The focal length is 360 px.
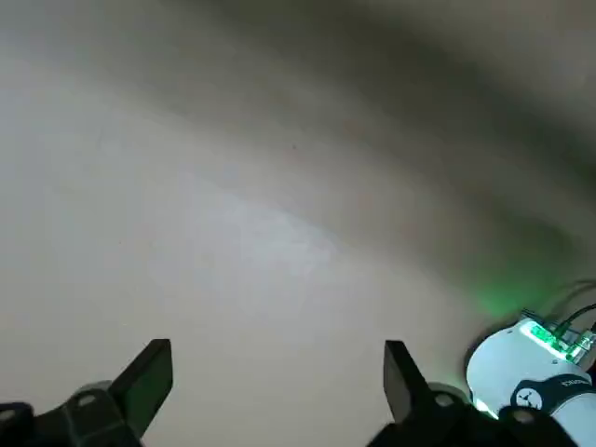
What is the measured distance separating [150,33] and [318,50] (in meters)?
0.191

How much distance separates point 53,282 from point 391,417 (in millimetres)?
564

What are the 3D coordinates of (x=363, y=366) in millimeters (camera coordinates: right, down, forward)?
(103, 223, 582)

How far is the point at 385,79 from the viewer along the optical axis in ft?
1.518

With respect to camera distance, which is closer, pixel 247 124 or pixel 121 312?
pixel 247 124

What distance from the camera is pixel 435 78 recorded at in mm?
476

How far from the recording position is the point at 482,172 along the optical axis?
1.737ft

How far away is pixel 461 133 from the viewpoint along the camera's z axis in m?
0.506

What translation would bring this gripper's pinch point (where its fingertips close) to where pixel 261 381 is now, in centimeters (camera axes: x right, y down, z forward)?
(-5.0, 18.2, 39.3)

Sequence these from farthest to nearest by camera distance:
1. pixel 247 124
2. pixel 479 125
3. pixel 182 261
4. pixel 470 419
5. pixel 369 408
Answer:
pixel 369 408 → pixel 479 125 → pixel 182 261 → pixel 247 124 → pixel 470 419

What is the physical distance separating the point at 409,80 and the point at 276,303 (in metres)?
0.351

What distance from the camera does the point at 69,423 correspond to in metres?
0.088

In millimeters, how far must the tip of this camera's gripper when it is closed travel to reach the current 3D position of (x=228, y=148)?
335

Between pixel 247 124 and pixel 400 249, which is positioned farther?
pixel 400 249

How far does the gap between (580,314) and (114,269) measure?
2.537 feet

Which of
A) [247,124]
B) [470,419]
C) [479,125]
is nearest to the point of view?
[470,419]

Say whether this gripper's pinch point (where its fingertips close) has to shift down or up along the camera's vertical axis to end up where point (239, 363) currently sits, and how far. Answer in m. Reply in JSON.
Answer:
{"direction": "down", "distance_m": 0.149}

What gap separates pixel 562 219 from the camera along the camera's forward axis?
0.584 meters

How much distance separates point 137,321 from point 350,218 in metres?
0.321

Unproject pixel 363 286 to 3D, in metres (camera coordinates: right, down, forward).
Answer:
(0.096, 0.086, 0.540)

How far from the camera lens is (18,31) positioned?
0.370m

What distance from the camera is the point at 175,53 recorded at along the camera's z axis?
405 millimetres

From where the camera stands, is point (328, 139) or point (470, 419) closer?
point (470, 419)

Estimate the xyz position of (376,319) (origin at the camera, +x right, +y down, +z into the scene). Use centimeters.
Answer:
(12.0, 14.2, 56.2)

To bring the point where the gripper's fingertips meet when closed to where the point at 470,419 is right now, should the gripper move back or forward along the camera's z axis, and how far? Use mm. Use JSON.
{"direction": "back", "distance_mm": 64}

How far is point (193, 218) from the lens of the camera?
46.0 centimetres

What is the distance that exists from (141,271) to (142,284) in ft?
0.061
